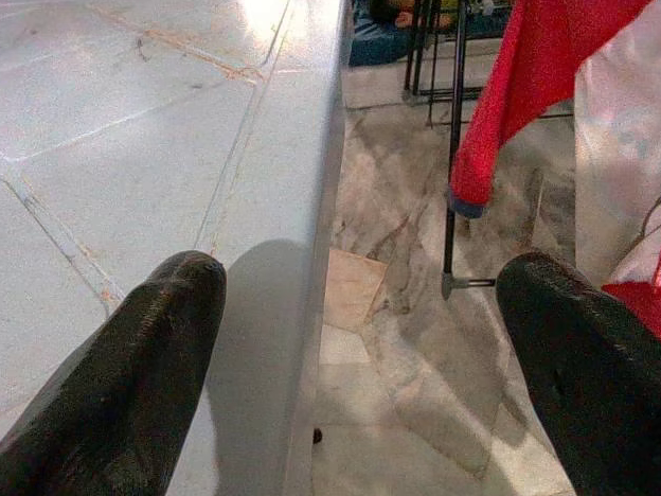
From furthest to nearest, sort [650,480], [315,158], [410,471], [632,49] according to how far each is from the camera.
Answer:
[410,471], [632,49], [315,158], [650,480]

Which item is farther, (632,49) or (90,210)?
(632,49)

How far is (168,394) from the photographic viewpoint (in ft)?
0.226

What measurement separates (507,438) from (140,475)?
0.857m

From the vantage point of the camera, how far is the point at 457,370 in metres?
0.861

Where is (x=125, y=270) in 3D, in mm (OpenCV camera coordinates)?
(-59, 7, 124)

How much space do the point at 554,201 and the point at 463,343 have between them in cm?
50.9

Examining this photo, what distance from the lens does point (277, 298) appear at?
11.2cm

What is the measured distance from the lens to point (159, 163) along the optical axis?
160 mm

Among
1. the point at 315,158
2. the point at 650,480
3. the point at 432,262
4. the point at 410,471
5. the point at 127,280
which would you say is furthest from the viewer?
the point at 432,262

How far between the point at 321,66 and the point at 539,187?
1.132m

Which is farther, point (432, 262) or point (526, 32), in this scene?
point (432, 262)

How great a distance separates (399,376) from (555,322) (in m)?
0.824

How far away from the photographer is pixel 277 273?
0.118 m

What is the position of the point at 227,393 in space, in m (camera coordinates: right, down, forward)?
(-0.022, 0.032, 0.094)

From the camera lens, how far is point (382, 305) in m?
0.969

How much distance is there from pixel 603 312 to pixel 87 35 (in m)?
0.306

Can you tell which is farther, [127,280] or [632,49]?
[632,49]

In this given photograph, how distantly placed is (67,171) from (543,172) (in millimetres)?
1277

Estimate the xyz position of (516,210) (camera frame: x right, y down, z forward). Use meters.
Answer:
(0.486, -0.099, 1.124)

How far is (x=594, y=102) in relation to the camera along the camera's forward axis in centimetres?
37.9

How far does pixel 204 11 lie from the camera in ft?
0.852

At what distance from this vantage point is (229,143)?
0.540 feet
